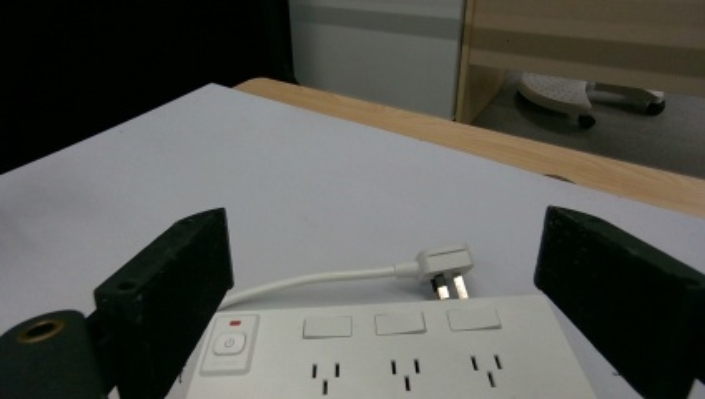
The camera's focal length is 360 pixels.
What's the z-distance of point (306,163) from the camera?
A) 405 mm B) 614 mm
A
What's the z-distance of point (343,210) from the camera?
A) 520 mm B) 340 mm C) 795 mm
B
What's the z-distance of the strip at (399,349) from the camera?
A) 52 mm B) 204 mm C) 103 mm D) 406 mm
B
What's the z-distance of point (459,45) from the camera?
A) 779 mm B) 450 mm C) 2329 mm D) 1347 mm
D
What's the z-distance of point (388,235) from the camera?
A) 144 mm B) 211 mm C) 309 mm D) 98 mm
C
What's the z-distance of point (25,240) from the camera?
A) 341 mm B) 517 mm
A
